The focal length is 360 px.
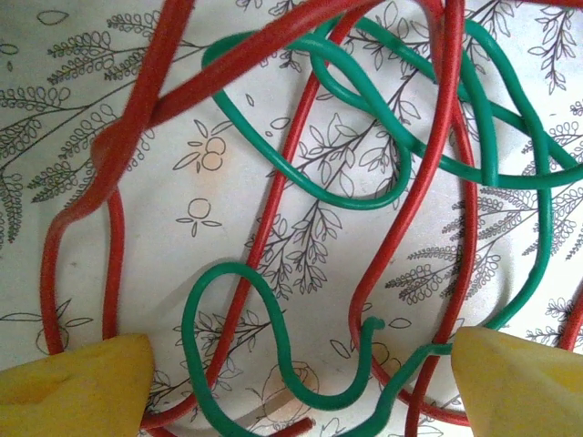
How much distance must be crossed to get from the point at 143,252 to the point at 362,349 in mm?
65

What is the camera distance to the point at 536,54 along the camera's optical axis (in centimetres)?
9.8

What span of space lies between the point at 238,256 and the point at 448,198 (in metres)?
0.06

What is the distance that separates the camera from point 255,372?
9.9 cm

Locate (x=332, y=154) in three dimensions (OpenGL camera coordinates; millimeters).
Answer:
(10, 17, -95)

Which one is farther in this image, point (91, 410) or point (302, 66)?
point (302, 66)

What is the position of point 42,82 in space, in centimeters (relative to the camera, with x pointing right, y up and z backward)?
(-6.2, 3.4, -8.7)

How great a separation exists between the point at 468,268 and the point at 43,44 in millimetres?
125

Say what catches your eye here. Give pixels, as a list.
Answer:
- green cable (232, 266)

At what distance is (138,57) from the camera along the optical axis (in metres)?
0.09

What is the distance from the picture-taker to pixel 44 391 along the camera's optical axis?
0.07m

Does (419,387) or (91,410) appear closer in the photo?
(91,410)

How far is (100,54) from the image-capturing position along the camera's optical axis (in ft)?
0.29

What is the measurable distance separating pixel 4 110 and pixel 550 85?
145 millimetres

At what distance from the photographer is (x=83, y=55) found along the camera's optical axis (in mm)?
87

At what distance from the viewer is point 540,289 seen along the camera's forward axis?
4.12 inches

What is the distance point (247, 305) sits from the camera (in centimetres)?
9.7
